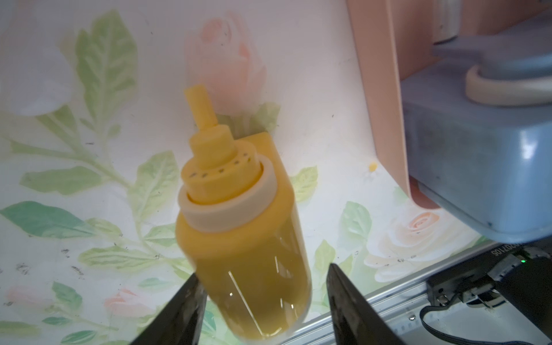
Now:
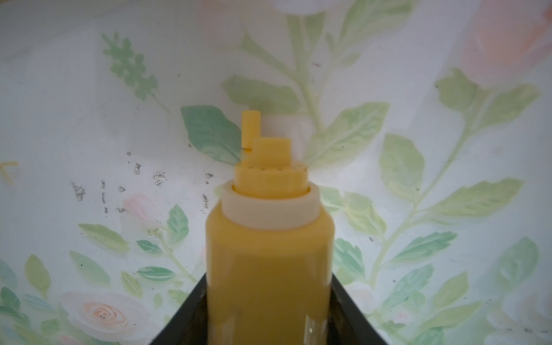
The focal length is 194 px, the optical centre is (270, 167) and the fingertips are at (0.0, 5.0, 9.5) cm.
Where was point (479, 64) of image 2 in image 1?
[218, 101]
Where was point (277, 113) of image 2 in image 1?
[86, 187]
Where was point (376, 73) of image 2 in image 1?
[143, 133]
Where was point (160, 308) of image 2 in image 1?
out of view
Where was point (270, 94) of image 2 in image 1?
[68, 176]
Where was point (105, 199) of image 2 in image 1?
out of view
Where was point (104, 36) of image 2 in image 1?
out of view
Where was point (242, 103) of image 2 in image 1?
[50, 190]
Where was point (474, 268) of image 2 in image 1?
[328, 235]
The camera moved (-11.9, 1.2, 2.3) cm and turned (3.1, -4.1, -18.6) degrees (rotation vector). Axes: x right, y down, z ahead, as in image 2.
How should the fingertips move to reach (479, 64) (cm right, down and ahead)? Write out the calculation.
Match in image 1: (218, 101)
Lens distortion: small
Without the rotation = (218, 101) rotated by (-3.1, 4.1, 18.6) degrees = (254, 103)
Disparity in x = 254 - 479 = -225 px
Pixels from centre = 254 - 270 = -16 px
Depth = (focal length * move right - pixels from centre * move ahead) / disparity = (194 * (-11.9) - (-16) * 2.3) / (-225) = (-2308.6 - (-36.8)) / (-225) = -2271.8 / (-225) = 10.1 cm
Right of the camera: about 11.0 cm
Down from the camera: about -5.0 cm
Offset = (right, down, depth) - fingertips = (11.0, -5.0, 10.1) - (0.0, 5.0, 9.5) = (11.0, -10.0, 0.6) cm
Between the fingers? no
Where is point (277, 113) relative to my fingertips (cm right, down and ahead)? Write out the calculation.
Match in image 1: (86, 187)
Lens distortion: small
Without the rotation = (86, 187) rotated by (-3.1, 4.1, 18.6) degrees = (112, 142)
Disparity in x = 112 - 277 = -165 px
Pixels from centre = 112 - 270 = -158 px
Depth = (focal length * move right - pixels from centre * move ahead) / disparity = (194 * (-11.9) - (-158) * 2.3) / (-165) = (-2308.6 - (-363.4)) / (-165) = -1945.2 / (-165) = 11.8 cm
Right of the camera: about 0.4 cm
Down from the camera: about -3.1 cm
Offset = (right, down, depth) - fingertips = (0.4, -3.1, 11.8) - (0.0, 5.0, 9.5) = (0.4, -8.1, 2.3) cm
Between the fingers? no
